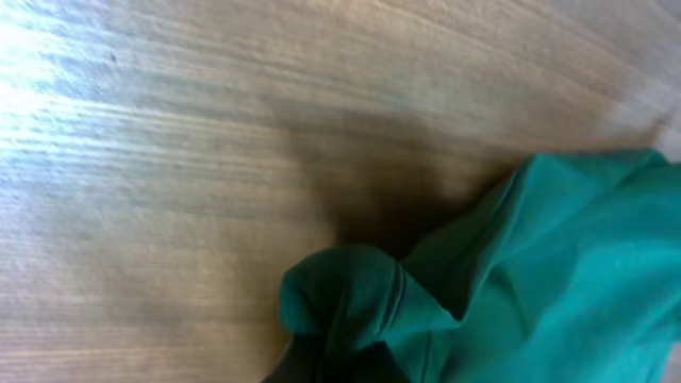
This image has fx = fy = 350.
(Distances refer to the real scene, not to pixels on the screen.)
[request] Any idea how far the point at (63,68) is from the point at (29,106)? Round it. Don't use digits.
[reply] Two centimetres.
[request] From the camera's viewpoint, is the point at (63,68) closer in than the point at (335,67)? (Y/N)
[reply] Y.
[request] Along the viewing direction, how far away is the point at (250,242)? Round it. Don't use digits.
[reply] Sixteen centimetres.
[request] the depth at the point at (29,106)? Round it. Don't use digits.
[reply] Twelve centimetres.
